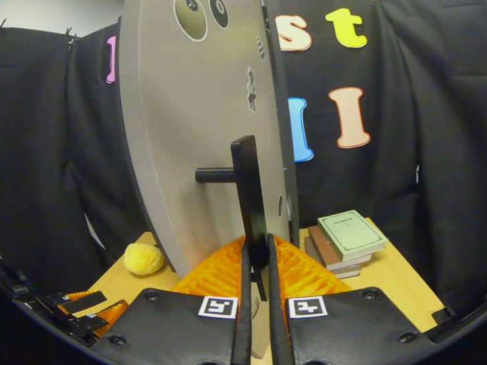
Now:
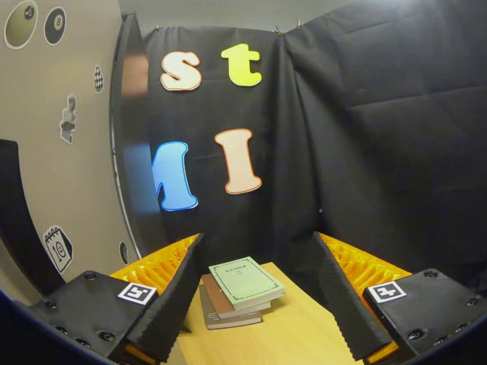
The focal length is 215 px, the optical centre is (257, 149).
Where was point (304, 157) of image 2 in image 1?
[409, 120]
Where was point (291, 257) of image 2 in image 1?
[386, 213]
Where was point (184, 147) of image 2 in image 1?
[302, 102]
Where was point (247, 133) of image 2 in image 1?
[358, 92]
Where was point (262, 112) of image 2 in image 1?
[369, 72]
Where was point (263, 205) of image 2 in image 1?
[369, 160]
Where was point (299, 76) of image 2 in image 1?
[401, 41]
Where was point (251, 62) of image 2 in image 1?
[355, 25]
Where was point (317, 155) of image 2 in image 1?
[422, 119]
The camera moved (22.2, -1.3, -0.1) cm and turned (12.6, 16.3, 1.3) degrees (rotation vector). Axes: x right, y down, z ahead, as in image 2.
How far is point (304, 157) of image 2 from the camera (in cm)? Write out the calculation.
Match in image 1: (409, 120)
Lens distortion: too large to triangulate
Estimated depth ≈ 96.7 cm
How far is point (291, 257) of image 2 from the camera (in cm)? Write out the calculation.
Match in image 1: (386, 213)
Lens distortion: too large to triangulate
Estimated depth ≈ 95.7 cm
